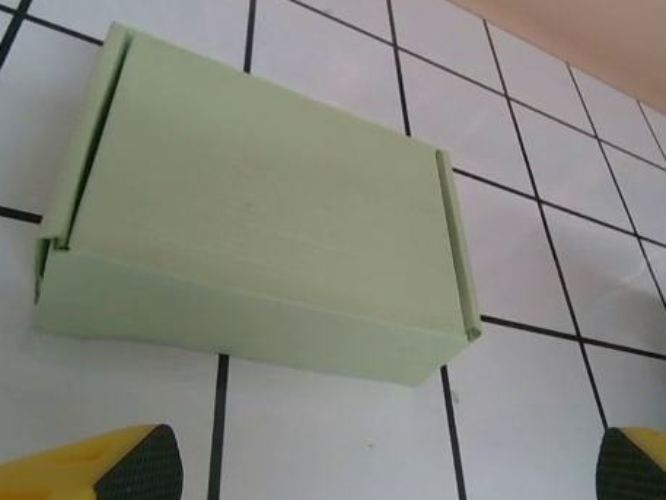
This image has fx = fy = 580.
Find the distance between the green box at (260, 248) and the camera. 19.5 cm or so.
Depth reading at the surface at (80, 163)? That's 18.0 cm.
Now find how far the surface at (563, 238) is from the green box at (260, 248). That's roughly 23.8 cm.
